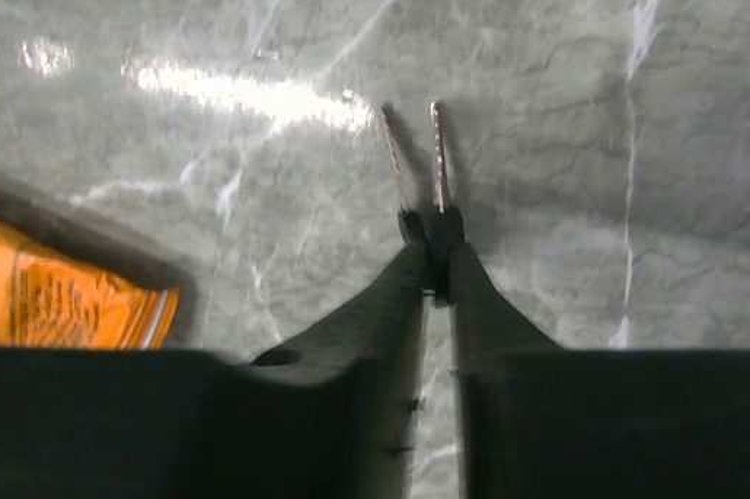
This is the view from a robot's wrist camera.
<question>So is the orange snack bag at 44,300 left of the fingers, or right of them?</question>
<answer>I'm going with left.</answer>
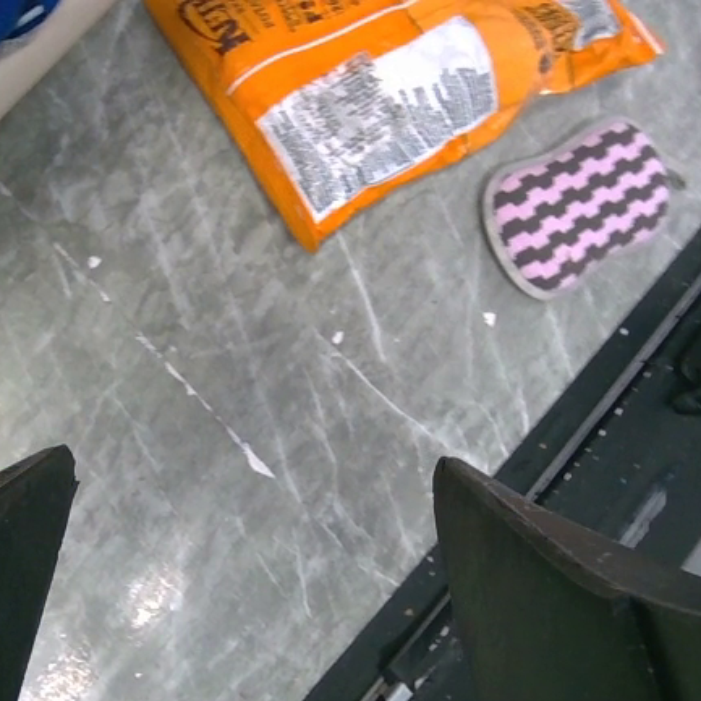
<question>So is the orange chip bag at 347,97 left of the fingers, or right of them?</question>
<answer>I'm going with right.</answer>
